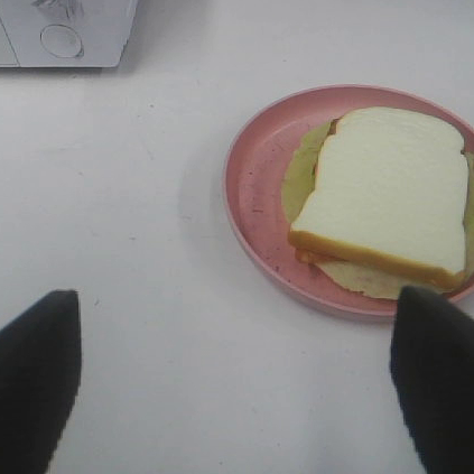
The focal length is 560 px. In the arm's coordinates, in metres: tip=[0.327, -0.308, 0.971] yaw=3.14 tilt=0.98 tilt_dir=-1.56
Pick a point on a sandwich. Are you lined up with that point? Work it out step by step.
Sandwich: pixel (389, 191)
Spot straight below the gripper: below the image
Gap right in the image ≈ 0.105 m
Gap up in the image ≈ 0.170 m
Image right, in the arm's axes = (cos(yaw), sin(yaw)) = (cos(3.14), sin(3.14)) = (-1.000, 0.002)
Image up, in the arm's axes = (-sin(yaw), cos(yaw)) = (-0.002, -1.000)
Move = gap right × image right + gap up × image up = 0.105 × (-1.000, 0.002) + 0.170 × (-0.002, -1.000) = (-0.105, -0.170) m
Target = tip + move = (0.327, -0.308) + (-0.105, -0.170) = (0.222, -0.478) m
Distance to move = √((-0.105)² + (-0.170)²) = 0.200 m
Lined up (within 0.02 m)? 0.200 ≥ 0.02, so no
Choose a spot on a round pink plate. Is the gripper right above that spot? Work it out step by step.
Round pink plate: pixel (253, 165)
Spot straight below the gripper: below the image
Gap right in the image ≈ 0.017 m
Gap up in the image ≈ 0.229 m
Image right, in the arm's axes = (cos(yaw), sin(yaw)) = (cos(3.14), sin(3.14)) = (-1.000, 0.002)
Image up, in the arm's axes = (-sin(yaw), cos(yaw)) = (-0.002, -1.000)
Move = gap right × image right + gap up × image up = 0.017 × (-1.000, 0.002) + 0.229 × (-0.002, -1.000) = (-0.017, -0.229) m
Target = tip + move = (0.327, -0.308) + (-0.017, -0.229) = (0.310, -0.537) m
Distance to move = √((-0.017)² + (-0.229)²) = 0.230 m
Lined up (within 0.02 m)? 0.230 ≥ 0.02, so no
